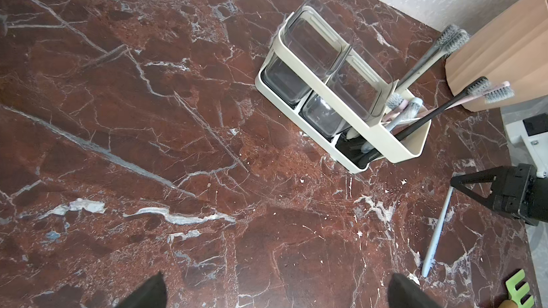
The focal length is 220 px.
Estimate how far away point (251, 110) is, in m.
0.33
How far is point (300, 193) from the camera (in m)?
0.34
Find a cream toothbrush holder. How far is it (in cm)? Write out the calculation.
Pixel: (395, 150)
Edge pixels: (271, 45), (411, 158)
Size in pixels = √((411 − 271)² + (158 − 45)²) = 180 px
True size ≈ 22.0 cm
Depth = focal length × true size / size in pixels = 220 × 22.0 / 180 = 26.9 cm
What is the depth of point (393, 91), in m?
0.29
